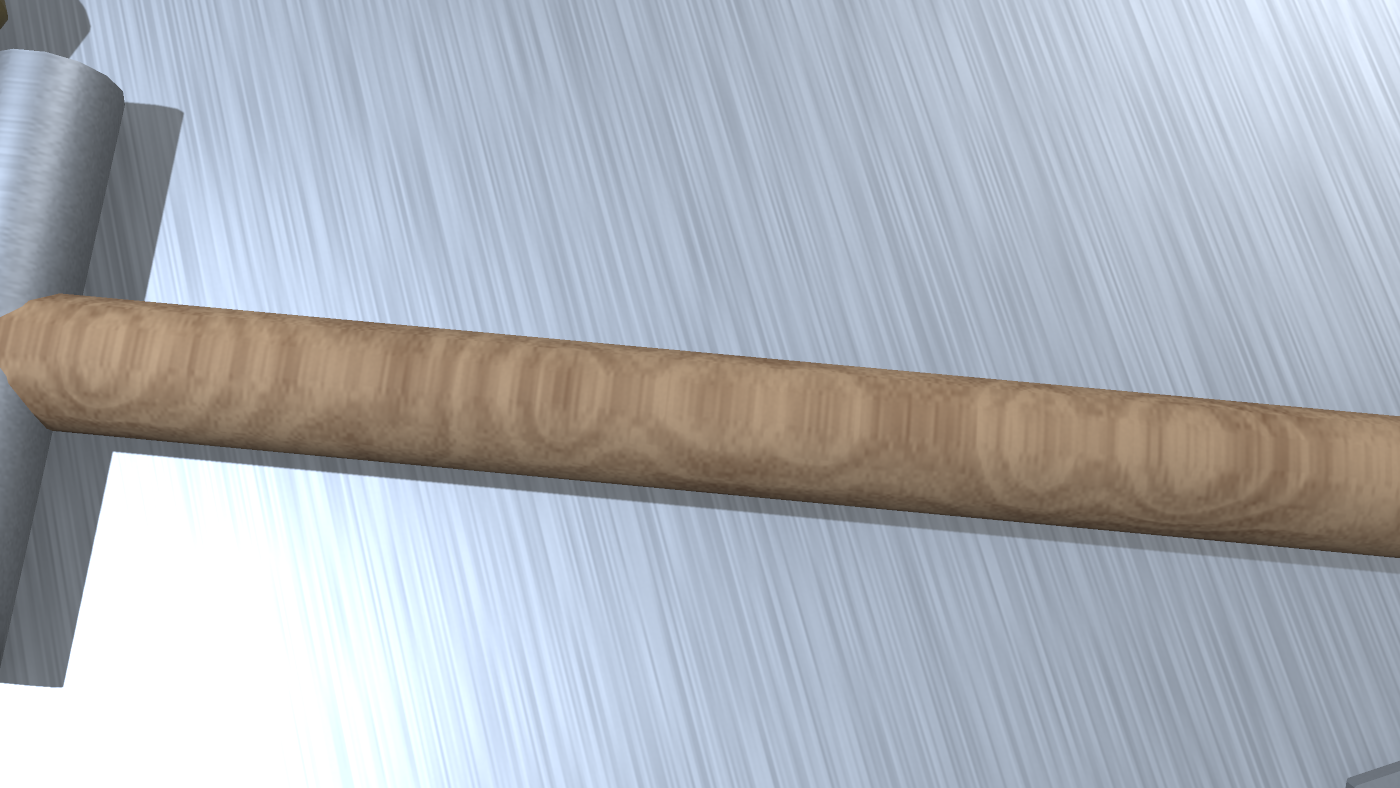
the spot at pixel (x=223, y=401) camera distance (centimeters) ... 31.5
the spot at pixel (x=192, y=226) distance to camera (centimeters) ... 35.1
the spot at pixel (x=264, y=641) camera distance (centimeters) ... 32.5
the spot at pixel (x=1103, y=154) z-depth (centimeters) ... 35.4
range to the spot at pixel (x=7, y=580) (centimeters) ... 31.4
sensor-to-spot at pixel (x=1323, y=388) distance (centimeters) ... 33.9
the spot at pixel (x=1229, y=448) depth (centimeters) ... 30.9
